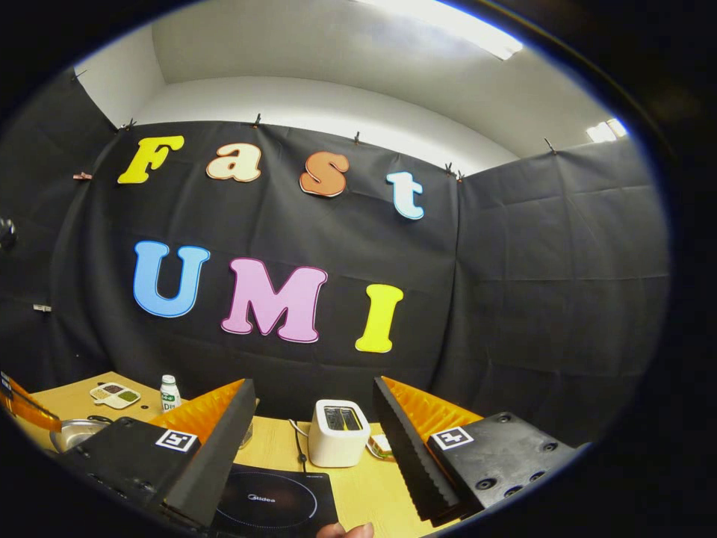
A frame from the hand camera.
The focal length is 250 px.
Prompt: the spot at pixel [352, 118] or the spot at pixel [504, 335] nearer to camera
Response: the spot at pixel [504, 335]

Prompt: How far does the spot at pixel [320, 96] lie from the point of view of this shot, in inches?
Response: about 47.2 inches

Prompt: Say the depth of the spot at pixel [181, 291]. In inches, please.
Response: about 28.3 inches

